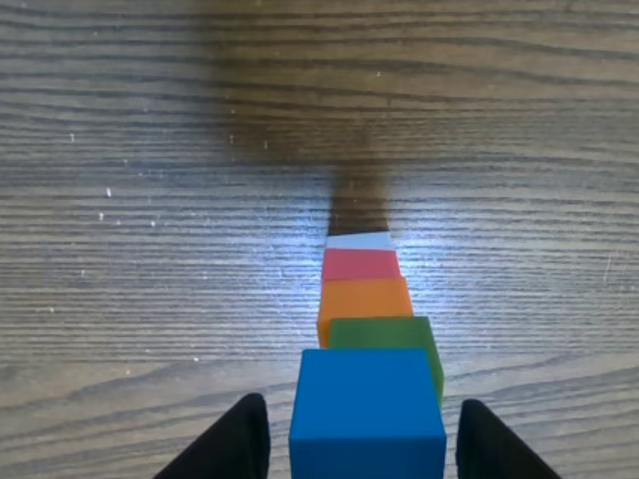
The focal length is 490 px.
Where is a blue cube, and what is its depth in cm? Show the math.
Location: (368, 433)
Edge pixels: (290, 443), (445, 443)
Span in the image = 445 - 290 = 155 px
Real span ≈ 2.5 cm
Depth = focal length · real span / span in the image = 490 · 2.5 / 155 = 7.9 cm
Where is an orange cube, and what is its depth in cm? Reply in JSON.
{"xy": [378, 296], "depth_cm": 14.5}
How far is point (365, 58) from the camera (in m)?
0.177
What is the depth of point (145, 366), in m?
0.224
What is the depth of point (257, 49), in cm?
17.5
